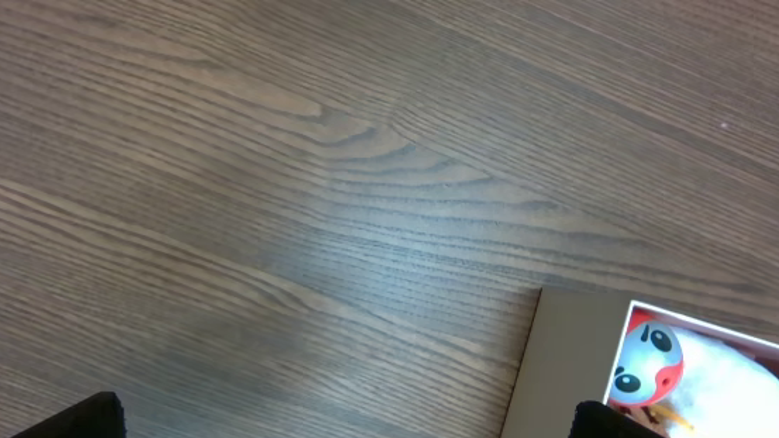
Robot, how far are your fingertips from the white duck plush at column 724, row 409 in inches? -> roughly 12.4 inches
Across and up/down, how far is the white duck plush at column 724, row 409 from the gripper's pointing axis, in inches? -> right: 9.5 inches and down: 5.7 inches
